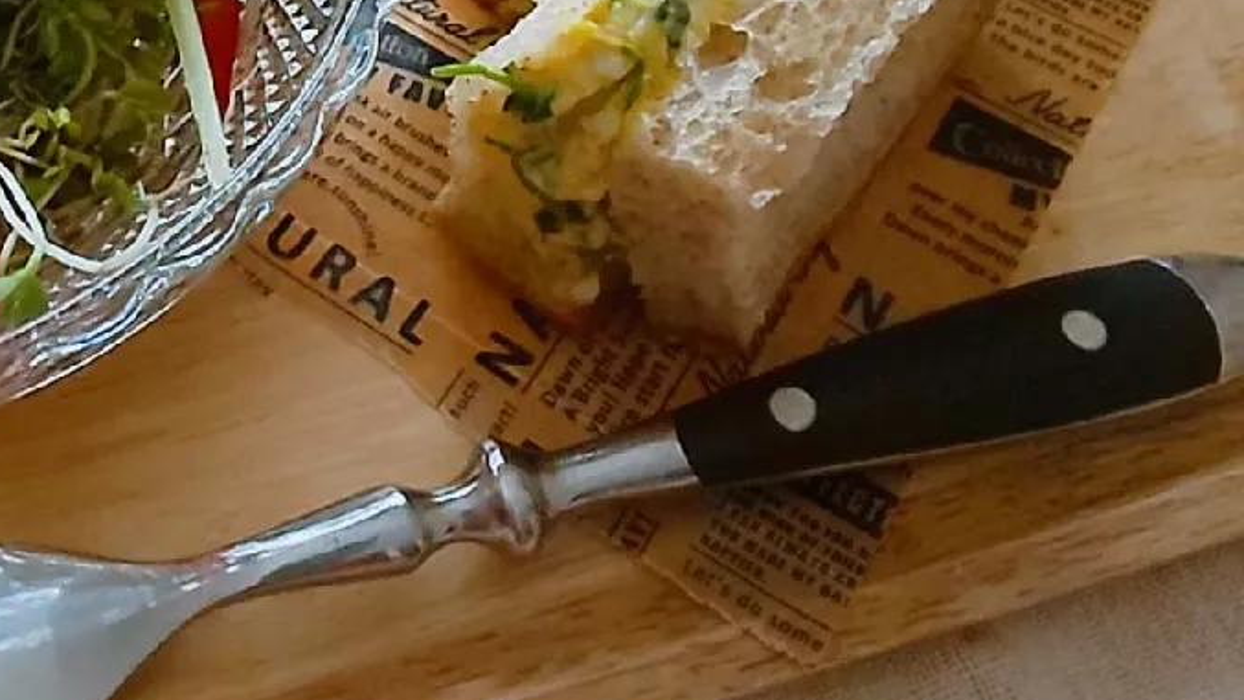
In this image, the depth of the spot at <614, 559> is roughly 14 in.
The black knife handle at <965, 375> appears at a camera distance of 14 in.
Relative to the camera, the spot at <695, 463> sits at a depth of 14 in.
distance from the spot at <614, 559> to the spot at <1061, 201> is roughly 3 in
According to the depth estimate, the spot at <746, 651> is 14 in from the camera.
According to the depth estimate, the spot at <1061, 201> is 16 in from the camera.
